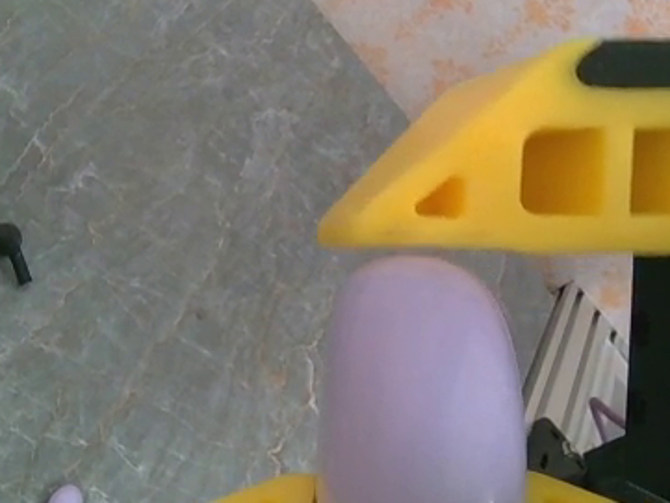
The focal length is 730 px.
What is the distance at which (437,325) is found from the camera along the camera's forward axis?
2.77 inches

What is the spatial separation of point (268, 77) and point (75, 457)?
34.4cm

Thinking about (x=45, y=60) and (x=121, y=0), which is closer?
(x=45, y=60)

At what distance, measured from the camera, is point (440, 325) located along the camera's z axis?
7.0 centimetres

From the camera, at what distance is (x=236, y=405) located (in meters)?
0.42

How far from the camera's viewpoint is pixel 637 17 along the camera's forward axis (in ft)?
2.06

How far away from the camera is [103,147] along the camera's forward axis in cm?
45.0

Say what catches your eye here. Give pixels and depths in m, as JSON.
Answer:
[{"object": "lilac round charging case", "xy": [416, 422], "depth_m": 0.065}]

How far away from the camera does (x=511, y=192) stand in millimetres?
85

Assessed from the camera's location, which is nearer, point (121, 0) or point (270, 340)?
point (270, 340)

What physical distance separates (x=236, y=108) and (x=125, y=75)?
0.285 ft

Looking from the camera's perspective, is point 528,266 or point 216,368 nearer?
point 216,368

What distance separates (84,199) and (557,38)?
1.509 feet

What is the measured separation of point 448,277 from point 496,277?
2.016ft

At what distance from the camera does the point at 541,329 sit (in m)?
0.68

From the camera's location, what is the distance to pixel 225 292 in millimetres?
455

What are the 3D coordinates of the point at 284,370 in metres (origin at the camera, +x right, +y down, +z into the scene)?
(-0.030, 0.073, 0.456)

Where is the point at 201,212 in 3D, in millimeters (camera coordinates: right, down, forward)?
(-84, -25, 474)
